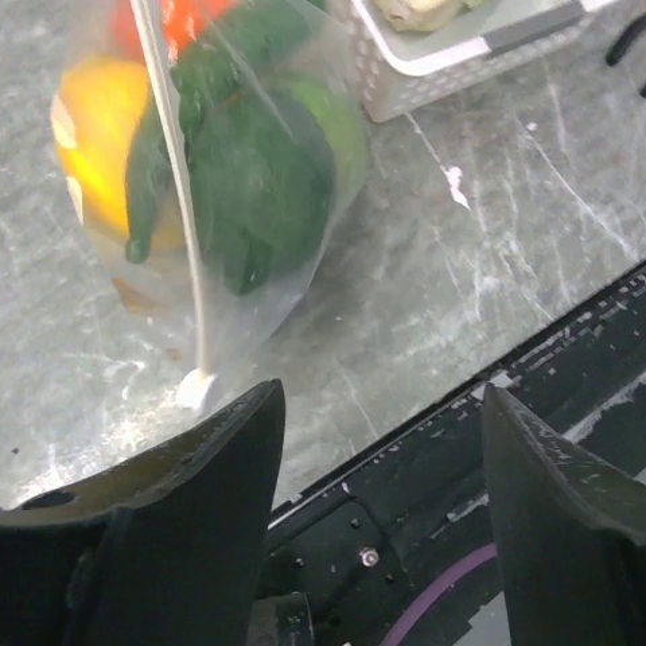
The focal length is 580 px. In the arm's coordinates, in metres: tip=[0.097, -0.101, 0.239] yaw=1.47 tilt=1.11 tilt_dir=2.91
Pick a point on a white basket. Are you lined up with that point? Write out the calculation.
White basket: pixel (403, 81)
Spot straight below the gripper: (303, 425)
Offset right in the picture ~ 0.041 m
Offset up in the picture ~ 0.200 m
Picture right, in the arm's axes = (cos(yaw), sin(yaw)) = (cos(1.47), sin(1.47)) = (0.101, 0.995)
Picture up, in the arm's axes = (-sin(yaw), cos(yaw)) = (-0.995, 0.101)
Move = offset right * picture right + offset up * picture up = 0.041 * (0.101, 0.995) + 0.200 * (-0.995, 0.101) = (-0.195, 0.061) m
New position = tip + move = (0.097, -0.101) + (-0.195, 0.061) = (-0.098, -0.040) m
Length of the move = sqrt((-0.195)**2 + 0.061**2) = 0.204 m
Lined up (within 0.02 m)? 0.204 >= 0.02, so no
